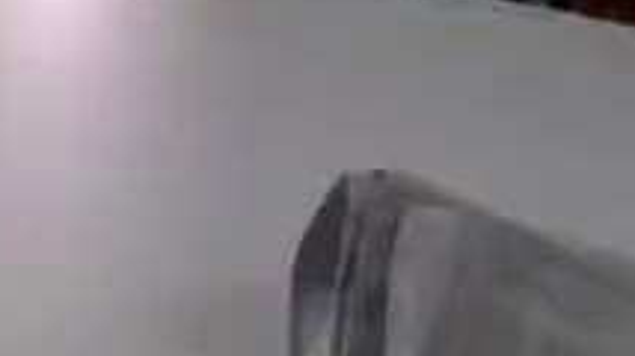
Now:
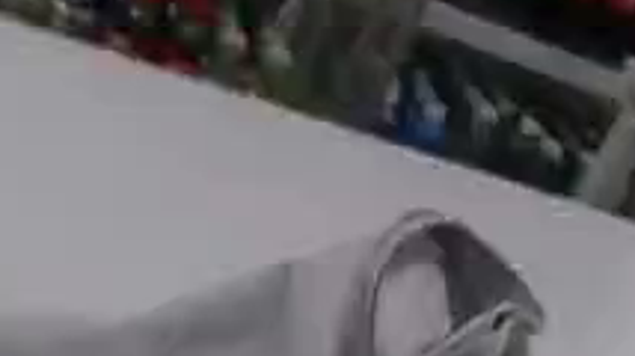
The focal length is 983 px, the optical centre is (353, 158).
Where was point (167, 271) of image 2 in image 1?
out of view
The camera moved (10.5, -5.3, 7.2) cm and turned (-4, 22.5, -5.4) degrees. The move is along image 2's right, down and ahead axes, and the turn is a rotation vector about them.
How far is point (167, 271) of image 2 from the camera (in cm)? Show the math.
Same point in image 1: out of view, so can't triangulate
Estimated depth ≈ 40.9 cm
